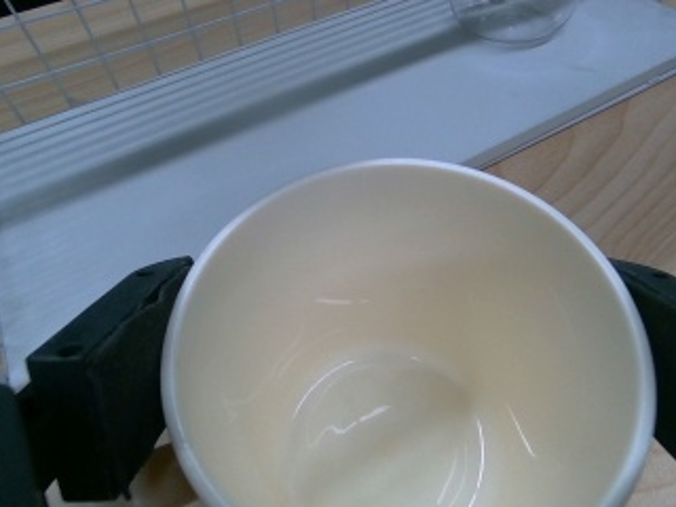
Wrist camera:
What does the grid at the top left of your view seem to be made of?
It seems to be made of thin metal wire.

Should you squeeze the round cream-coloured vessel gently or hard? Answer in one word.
Gently

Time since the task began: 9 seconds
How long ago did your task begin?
Your task began 9 seconds ago.

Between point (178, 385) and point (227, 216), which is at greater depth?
point (227, 216)

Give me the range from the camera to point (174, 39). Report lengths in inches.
12

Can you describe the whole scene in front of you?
A round, cream-coloured vessel with a pale rim sits between two dark gripper jaws, and it looks empty. Behind it are a pale panel with ridges along one side, a wire grid and part of a clear, round object. Light wood-grain surfaces show around the panel.

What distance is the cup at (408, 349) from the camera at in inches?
5

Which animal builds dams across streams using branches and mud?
The beaver

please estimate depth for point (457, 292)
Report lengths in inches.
4

